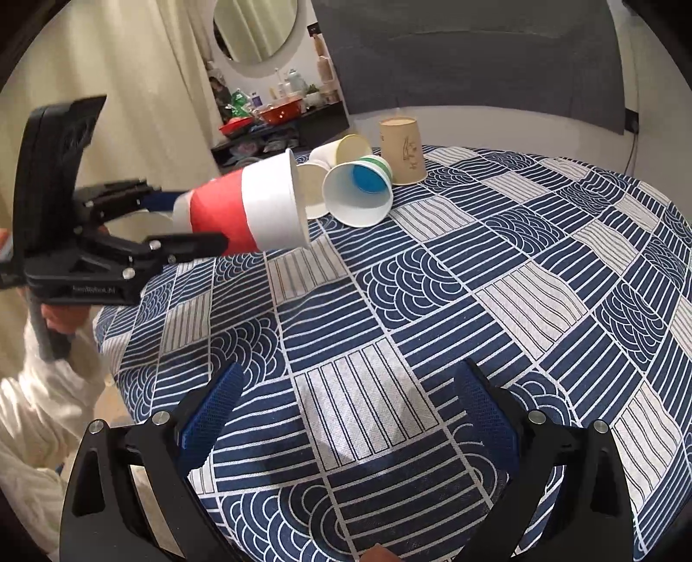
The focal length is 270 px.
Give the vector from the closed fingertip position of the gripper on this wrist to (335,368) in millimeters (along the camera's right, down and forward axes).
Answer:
(-8, 18, 45)

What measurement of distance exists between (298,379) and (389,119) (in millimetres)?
337

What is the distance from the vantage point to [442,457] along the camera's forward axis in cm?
11.5

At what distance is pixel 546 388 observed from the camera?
0.119 meters

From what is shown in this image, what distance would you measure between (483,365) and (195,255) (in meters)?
0.190

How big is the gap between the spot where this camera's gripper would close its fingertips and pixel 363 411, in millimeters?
43

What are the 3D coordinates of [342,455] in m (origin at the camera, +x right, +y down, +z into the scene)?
(-0.002, 0.096, 0.131)

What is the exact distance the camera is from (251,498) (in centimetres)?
11.6

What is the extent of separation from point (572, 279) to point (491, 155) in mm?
289

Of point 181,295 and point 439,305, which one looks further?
point 181,295

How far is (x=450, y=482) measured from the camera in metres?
0.103

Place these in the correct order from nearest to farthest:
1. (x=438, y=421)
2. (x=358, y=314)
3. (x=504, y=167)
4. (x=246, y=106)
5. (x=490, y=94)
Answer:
(x=438, y=421), (x=358, y=314), (x=504, y=167), (x=490, y=94), (x=246, y=106)

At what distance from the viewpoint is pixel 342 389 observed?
0.162 meters

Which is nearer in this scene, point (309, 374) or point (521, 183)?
point (309, 374)

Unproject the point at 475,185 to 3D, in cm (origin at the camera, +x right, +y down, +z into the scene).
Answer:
(17.0, -13.4, 29.9)

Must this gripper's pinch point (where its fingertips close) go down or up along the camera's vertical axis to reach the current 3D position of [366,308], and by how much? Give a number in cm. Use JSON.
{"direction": "up", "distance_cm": 2.1}

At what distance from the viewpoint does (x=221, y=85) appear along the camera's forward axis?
1016 millimetres

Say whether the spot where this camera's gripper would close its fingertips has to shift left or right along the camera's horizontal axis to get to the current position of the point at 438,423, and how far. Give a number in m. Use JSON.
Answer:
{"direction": "right", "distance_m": 0.051}

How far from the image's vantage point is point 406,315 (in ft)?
0.623

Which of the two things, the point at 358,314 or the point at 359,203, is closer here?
the point at 358,314

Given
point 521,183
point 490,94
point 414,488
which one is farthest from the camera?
point 490,94

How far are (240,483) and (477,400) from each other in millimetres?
146

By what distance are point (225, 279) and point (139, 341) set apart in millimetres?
140

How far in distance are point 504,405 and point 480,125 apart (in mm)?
1020

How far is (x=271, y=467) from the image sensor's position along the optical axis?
5.15 inches

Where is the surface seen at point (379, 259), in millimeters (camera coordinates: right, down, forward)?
(31, -26, 242)

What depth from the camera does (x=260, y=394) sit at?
171 mm
